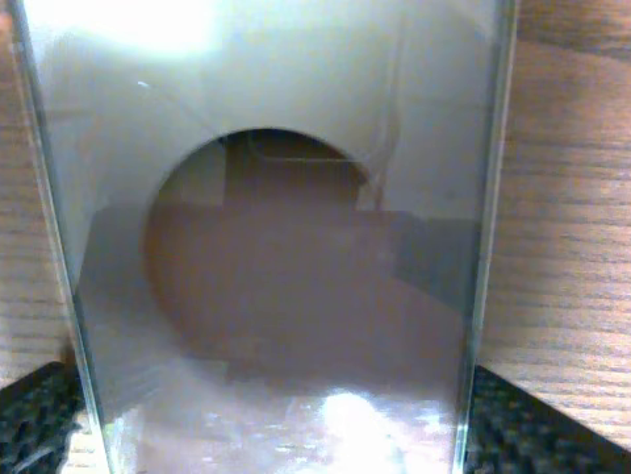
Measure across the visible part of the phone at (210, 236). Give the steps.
Physical size ≈ 8.7 cm
Edges: (53, 236), (490, 236)
Size in the image = 490 − 53 = 437 px
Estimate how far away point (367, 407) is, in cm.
8.8
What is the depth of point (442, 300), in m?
0.084
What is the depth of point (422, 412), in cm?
8.9
